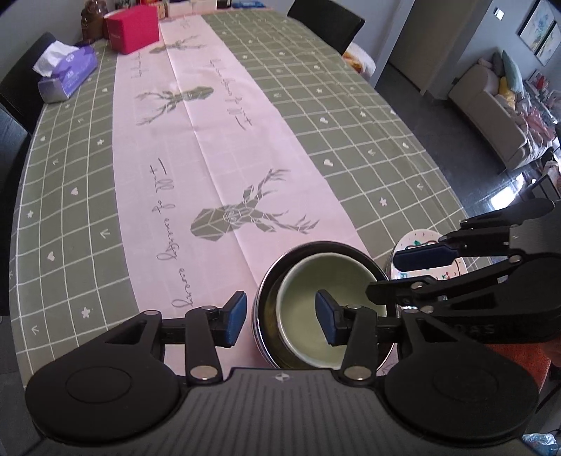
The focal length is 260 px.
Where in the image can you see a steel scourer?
can't see any steel scourer

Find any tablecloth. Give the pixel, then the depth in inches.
(x=210, y=140), 15.3 inches

